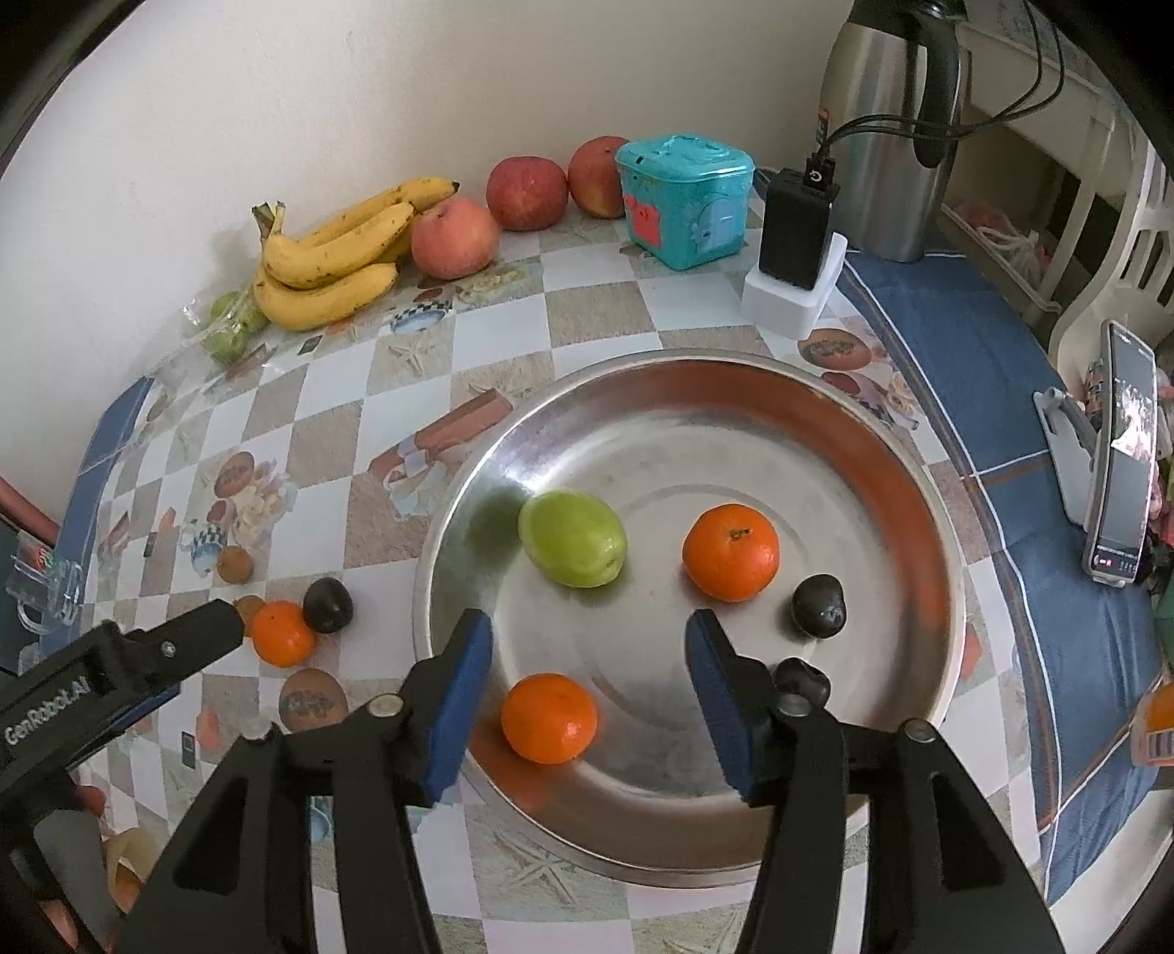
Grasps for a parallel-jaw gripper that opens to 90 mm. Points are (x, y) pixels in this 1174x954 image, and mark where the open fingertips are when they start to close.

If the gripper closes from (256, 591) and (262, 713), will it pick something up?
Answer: No

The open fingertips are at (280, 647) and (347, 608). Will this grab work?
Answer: No

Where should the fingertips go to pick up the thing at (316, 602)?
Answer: [[302, 586], [324, 675]]

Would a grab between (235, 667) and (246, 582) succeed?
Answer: No

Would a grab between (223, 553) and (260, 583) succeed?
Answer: Yes

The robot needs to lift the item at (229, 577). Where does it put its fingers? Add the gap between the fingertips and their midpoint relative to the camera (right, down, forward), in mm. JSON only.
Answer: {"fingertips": [[229, 600], [252, 536]], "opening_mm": 46, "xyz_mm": [-225, 42, 229]}

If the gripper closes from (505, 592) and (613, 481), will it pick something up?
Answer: Yes

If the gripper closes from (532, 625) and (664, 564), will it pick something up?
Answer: No

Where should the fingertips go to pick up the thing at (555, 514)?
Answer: [[514, 579], [641, 520]]

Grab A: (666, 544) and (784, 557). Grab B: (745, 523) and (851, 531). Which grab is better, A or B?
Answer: A

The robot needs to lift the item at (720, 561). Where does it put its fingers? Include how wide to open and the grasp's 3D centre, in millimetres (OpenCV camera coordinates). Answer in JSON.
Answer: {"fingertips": [[663, 534], [788, 594]], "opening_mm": 62, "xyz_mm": [61, 26, 188]}

